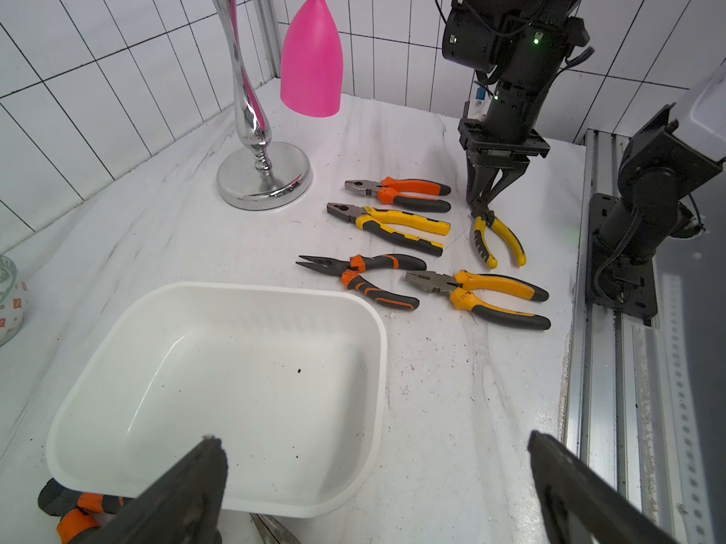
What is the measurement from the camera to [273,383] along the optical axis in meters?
0.302

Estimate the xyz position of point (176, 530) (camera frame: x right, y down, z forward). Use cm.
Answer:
(-4.5, 5.9, 7.6)

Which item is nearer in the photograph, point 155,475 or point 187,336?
point 155,475

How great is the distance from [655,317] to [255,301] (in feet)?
1.430

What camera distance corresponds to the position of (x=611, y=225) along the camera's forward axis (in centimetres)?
37.4

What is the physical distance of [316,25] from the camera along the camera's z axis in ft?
1.138

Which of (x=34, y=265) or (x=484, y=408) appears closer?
(x=484, y=408)

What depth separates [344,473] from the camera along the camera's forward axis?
25.8 centimetres

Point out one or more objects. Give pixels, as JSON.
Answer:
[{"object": "smooth white box", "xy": [246, 290]}]

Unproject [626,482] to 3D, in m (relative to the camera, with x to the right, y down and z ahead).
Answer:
(0.220, 0.165, 0.253)

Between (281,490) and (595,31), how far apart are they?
2.376 feet

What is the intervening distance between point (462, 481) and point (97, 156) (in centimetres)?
65.9

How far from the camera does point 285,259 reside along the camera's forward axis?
0.399 meters

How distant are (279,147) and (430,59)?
0.350 metres

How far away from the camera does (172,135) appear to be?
0.600 meters

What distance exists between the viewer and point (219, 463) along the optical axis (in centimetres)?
9.4

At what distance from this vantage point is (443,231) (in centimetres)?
41.1
